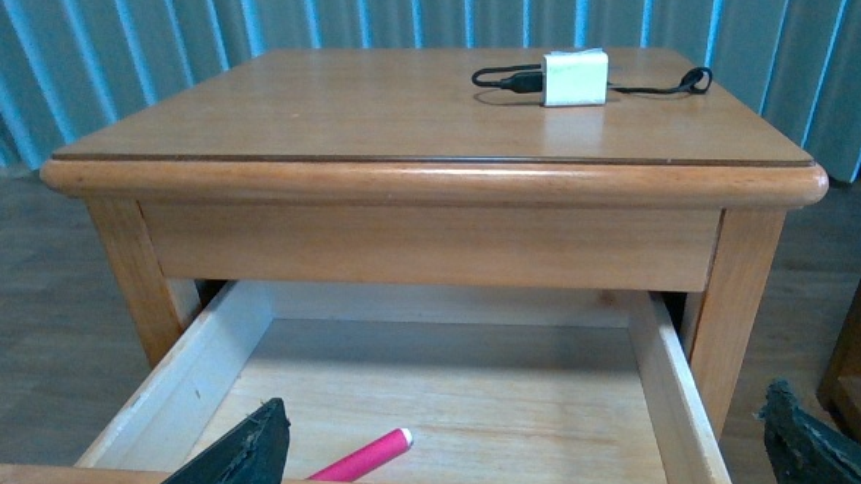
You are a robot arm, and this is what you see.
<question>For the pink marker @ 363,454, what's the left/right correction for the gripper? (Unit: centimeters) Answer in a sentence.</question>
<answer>For the fingers to line up with the pink marker @ 363,454, the hand should shift 8.2 cm left.</answer>
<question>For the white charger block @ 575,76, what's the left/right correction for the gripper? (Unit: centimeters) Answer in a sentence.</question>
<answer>For the fingers to line up with the white charger block @ 575,76, the hand should shift 7.2 cm right.</answer>
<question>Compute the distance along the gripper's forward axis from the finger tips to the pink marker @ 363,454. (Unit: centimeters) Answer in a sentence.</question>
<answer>Depth-wise, along the approach, the pink marker @ 363,454 lies in front of the fingers by 21.3 cm.</answer>
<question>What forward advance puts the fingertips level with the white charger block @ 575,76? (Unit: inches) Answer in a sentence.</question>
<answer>Counting only the direction the gripper points, the white charger block @ 575,76 is ahead of the jaw tips by 15.3 in.</answer>
